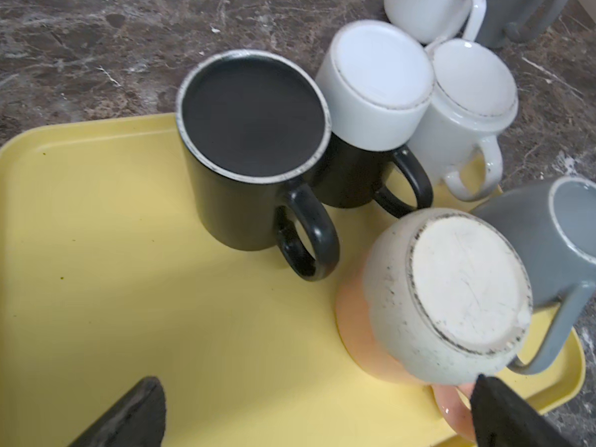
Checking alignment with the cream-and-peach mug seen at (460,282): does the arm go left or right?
Should be right.

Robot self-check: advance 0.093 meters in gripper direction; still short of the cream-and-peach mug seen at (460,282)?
No.

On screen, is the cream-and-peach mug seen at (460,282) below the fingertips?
No.

